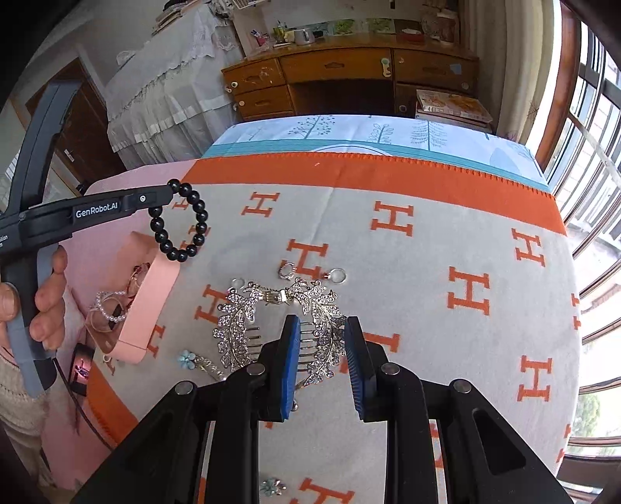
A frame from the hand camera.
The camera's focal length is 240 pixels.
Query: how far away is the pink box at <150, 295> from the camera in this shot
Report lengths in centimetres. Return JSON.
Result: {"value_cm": 25.7}
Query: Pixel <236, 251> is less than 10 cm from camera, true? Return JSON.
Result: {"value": false}
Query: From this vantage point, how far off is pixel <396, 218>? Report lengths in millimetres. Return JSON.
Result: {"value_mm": 278}
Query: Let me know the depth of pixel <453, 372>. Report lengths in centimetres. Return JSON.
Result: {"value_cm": 18.6}
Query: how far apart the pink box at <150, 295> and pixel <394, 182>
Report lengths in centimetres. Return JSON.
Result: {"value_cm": 37.1}
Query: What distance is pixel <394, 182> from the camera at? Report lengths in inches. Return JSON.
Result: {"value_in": 11.9}
